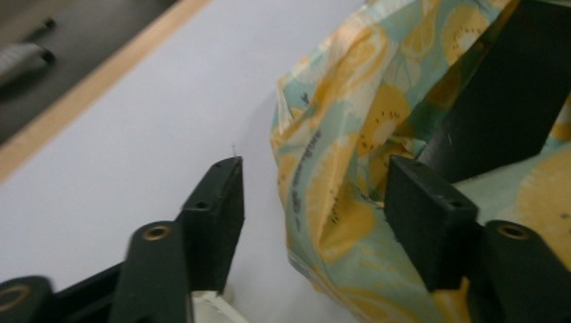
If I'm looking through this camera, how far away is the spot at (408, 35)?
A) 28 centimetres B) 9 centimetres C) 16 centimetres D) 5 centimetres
C

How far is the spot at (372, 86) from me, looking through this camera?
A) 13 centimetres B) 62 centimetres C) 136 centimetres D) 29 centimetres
A

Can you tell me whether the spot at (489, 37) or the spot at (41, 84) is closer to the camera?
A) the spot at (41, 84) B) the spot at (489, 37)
B

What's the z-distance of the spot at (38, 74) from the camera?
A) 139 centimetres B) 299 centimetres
A

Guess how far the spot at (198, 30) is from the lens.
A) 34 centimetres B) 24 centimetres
A

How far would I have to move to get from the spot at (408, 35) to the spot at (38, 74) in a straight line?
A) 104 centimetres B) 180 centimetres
B

